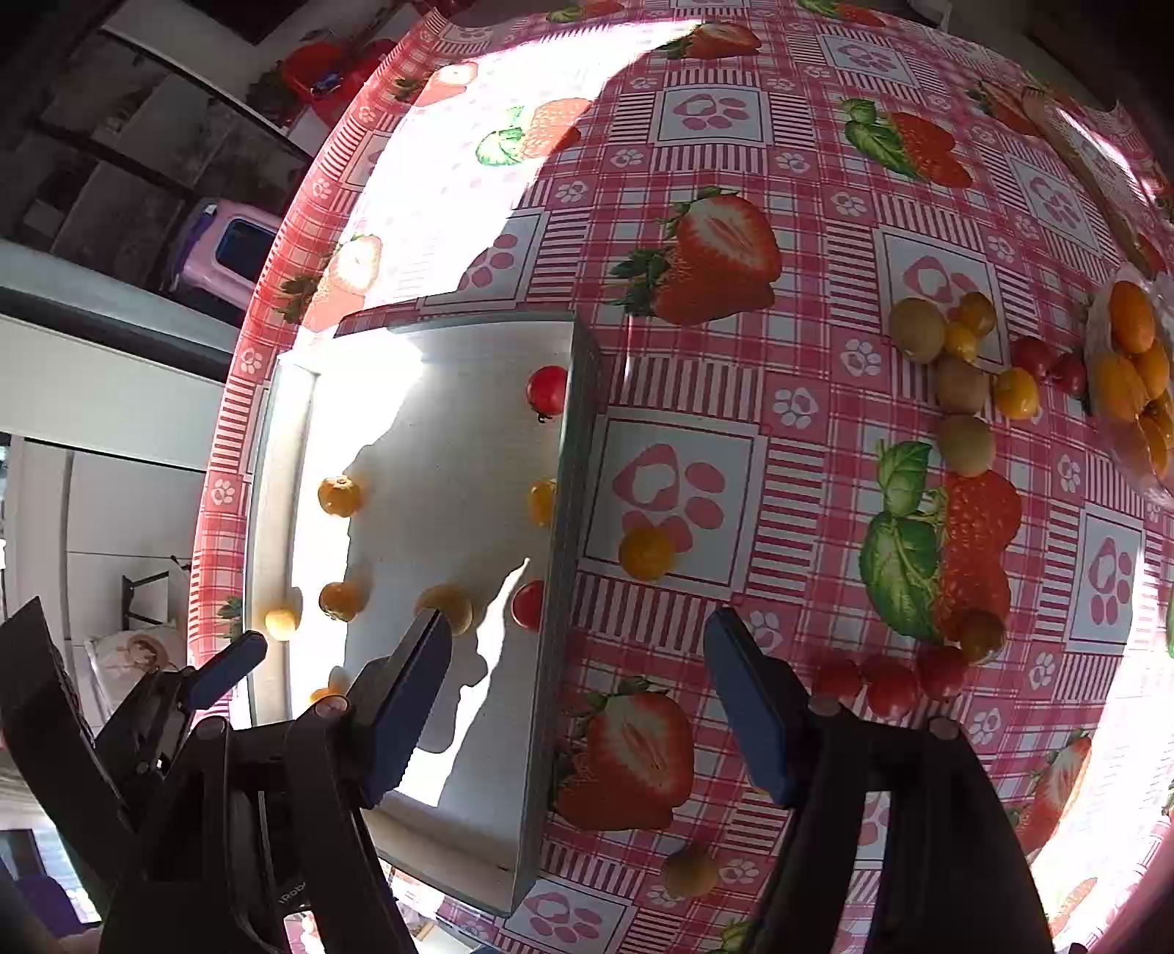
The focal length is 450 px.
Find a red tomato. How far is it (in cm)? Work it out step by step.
Pixel: (548, 382)
Endpoints: (543, 419), (548, 366)
Size in the image = √((548 - 543)² + (419 - 366)²) = 53 px
True size ≈ 2.3 cm
Distance from the camera = focal length · true size / size in the image = 450 · 2.3 / 53 = 19.5 cm
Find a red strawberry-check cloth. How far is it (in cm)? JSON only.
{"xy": [552, 144], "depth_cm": 22.8}
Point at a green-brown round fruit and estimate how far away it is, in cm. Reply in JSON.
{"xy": [915, 319], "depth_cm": 13.4}
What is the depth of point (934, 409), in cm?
14.6
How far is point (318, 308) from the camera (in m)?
0.269
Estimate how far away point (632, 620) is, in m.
0.184
